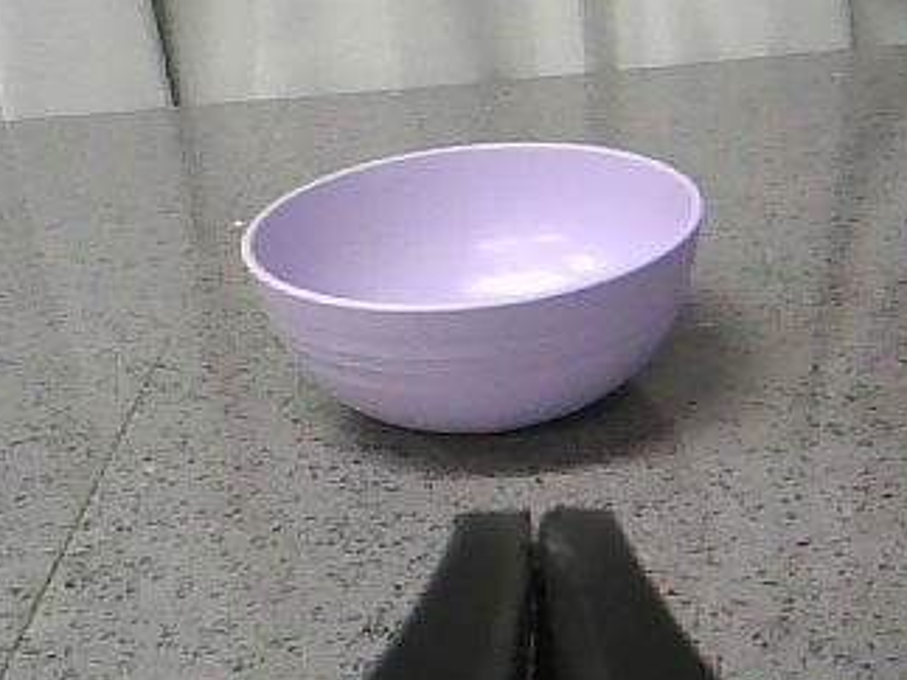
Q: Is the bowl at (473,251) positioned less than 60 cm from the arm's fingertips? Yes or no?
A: Yes.
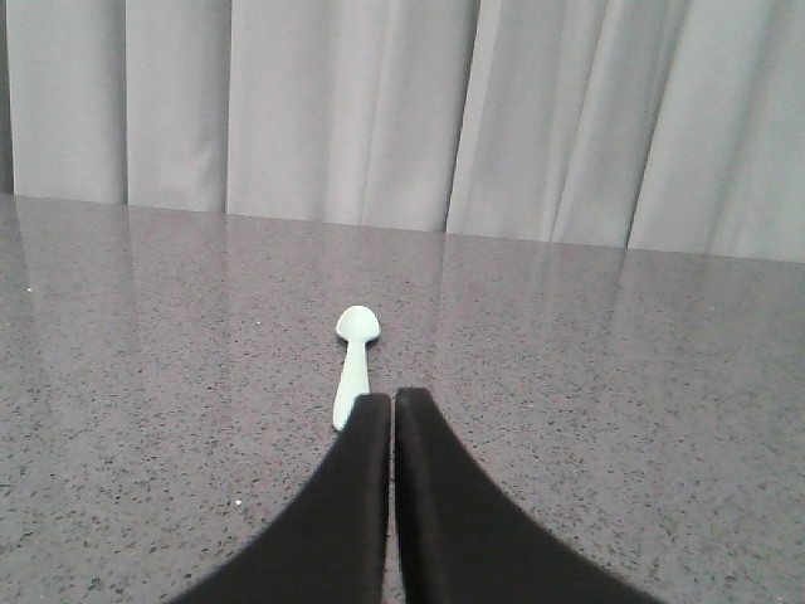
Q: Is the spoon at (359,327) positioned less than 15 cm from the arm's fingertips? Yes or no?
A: No.
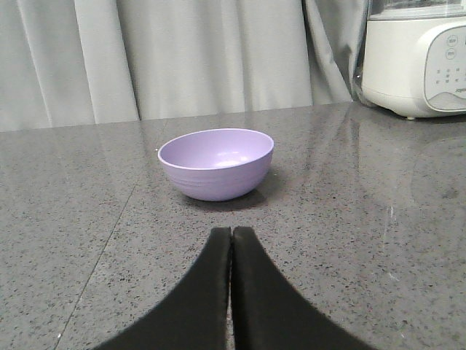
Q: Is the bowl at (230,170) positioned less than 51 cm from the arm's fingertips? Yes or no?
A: Yes.
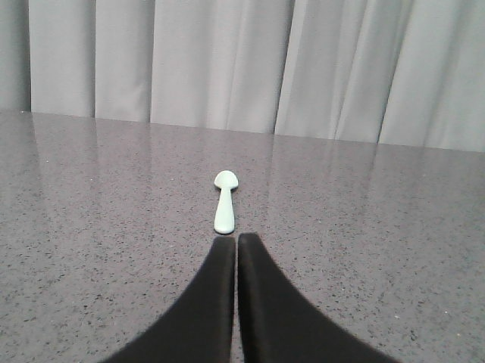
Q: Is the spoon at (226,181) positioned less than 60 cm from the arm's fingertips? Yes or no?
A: Yes.
